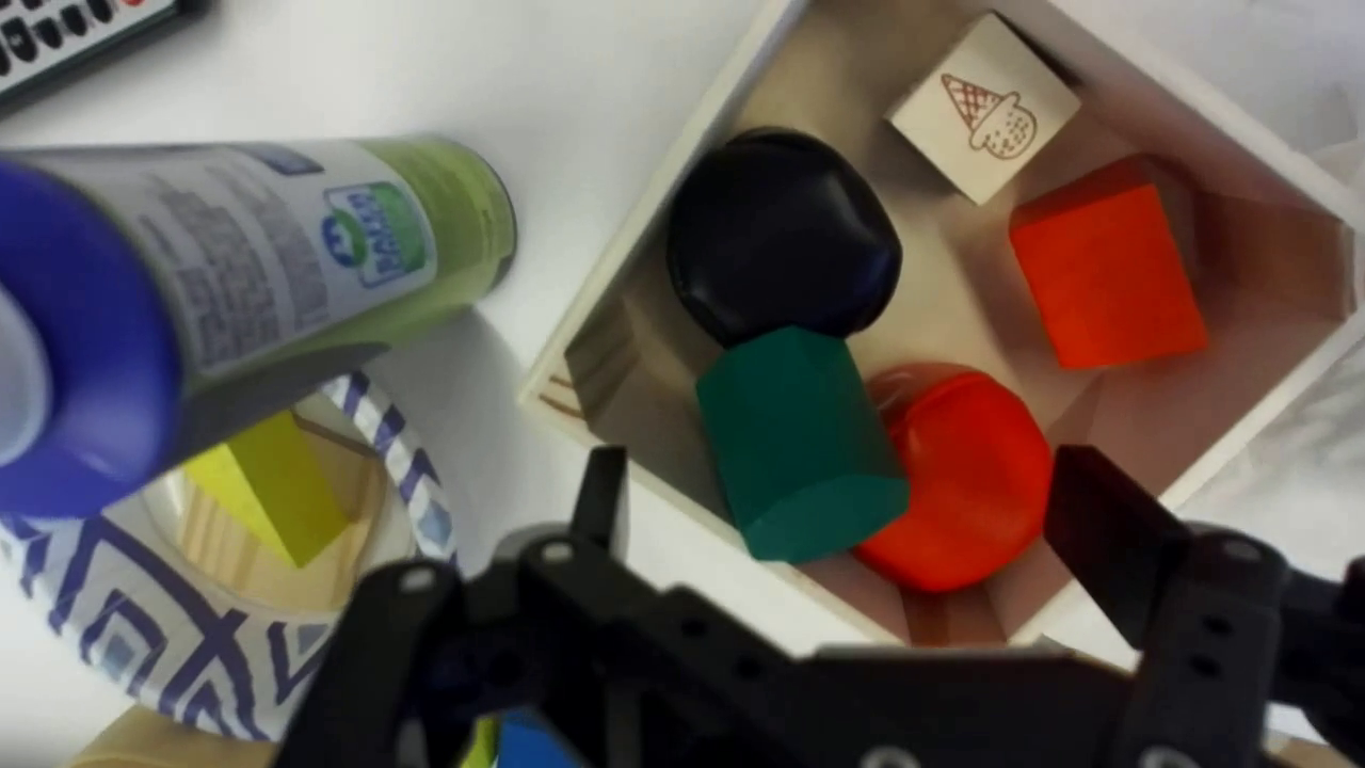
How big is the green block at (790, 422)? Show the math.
True size: about 4.9 cm
Edge pixels: (757, 338), (840, 551)
Size in the image = sqrt((840 - 757)^2 + (551 - 338)^2) = 229 px
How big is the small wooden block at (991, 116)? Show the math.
True size: about 2.9 cm
Edge pixels: (940, 65), (1032, 157)
Size in the image = sqrt((1032 - 940)^2 + (157 - 65)^2) = 130 px
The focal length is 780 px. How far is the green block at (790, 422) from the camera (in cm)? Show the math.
Distance from the camera = focal length * true size / size in the image = 780 * 4.9 / 229 = 16.7 cm
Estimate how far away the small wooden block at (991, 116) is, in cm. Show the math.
Distance from the camera = focal length * true size / size in the image = 780 * 2.9 / 130 = 17.4 cm
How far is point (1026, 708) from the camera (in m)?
0.087
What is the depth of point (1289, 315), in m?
0.171
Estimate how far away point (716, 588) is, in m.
0.247
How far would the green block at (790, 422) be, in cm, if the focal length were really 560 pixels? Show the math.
Distance from the camera = focal length * true size / size in the image = 560 * 4.9 / 229 = 12.0 cm
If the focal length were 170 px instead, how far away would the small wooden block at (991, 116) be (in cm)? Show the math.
Distance from the camera = focal length * true size / size in the image = 170 * 2.9 / 130 = 3.8 cm
